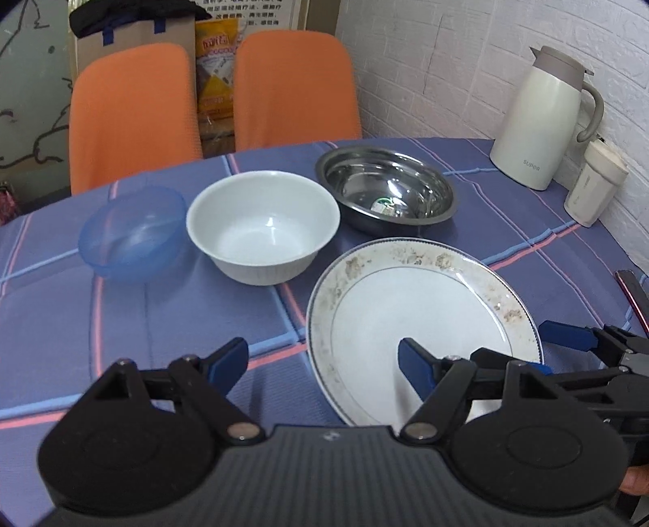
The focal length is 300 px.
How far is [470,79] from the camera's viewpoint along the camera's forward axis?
1.919 feet

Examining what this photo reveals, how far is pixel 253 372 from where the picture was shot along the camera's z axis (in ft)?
0.60

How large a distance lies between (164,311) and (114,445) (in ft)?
0.58

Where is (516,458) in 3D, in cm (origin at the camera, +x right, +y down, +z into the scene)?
(3.8, 3.9, 4.5)

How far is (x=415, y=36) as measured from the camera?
0.67m

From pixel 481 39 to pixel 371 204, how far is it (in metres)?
0.61

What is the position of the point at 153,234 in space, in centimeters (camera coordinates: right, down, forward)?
(-17.4, -3.3, 25.2)

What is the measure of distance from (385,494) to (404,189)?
0.31 meters

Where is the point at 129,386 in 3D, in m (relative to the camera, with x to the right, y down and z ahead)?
(-0.062, 0.035, 0.071)

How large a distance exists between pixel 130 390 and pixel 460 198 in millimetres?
395

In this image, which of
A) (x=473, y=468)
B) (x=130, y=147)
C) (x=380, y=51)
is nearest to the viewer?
(x=473, y=468)

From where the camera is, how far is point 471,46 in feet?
1.75

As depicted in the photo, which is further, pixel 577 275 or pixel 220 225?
pixel 577 275

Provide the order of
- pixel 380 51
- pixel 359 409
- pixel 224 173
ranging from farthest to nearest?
pixel 380 51 → pixel 224 173 → pixel 359 409

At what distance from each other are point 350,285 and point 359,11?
1.16m

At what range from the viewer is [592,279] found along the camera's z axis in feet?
0.98

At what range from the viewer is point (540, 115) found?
36.4cm

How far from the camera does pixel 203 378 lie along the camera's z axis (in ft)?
0.27

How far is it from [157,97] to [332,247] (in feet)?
2.09

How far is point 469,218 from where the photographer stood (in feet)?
1.10

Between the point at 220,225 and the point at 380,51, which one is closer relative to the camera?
the point at 220,225

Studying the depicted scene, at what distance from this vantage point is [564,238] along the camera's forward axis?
0.35 metres

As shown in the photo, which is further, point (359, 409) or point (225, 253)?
point (225, 253)
